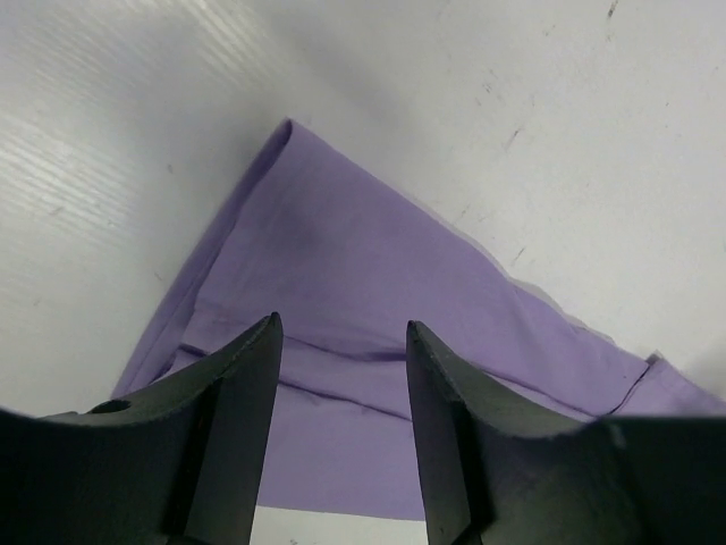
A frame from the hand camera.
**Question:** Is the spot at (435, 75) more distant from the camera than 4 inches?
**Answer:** Yep

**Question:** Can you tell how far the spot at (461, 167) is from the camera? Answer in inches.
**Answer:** It's about 10.6 inches away.

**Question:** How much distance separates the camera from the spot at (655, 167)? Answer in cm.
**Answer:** About 33.2 centimetres.

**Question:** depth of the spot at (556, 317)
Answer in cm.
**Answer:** Approximately 34.8 centimetres.

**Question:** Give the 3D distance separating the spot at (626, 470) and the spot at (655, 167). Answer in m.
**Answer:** 0.374 metres or so.

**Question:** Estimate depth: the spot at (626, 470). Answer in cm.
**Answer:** Around 3.3 centimetres.

